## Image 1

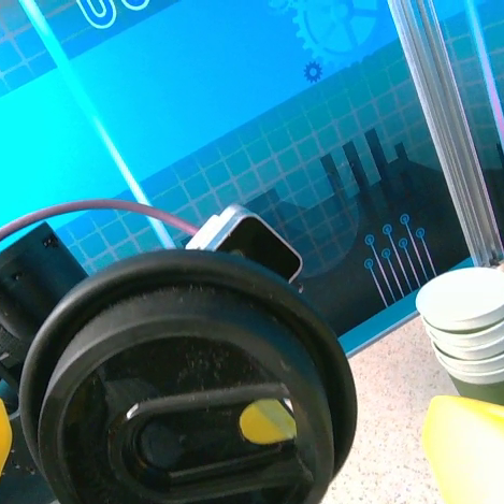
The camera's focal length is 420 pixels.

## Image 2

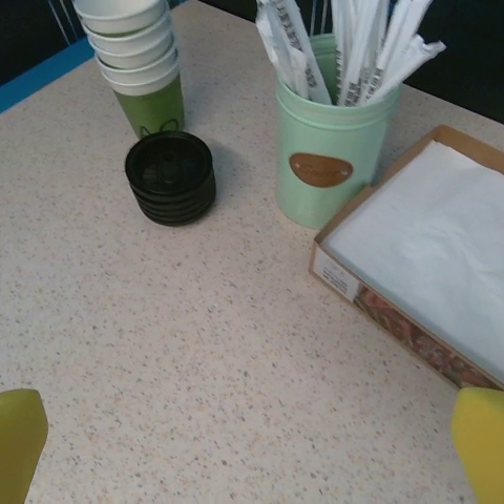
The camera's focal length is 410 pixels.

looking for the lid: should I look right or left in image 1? right
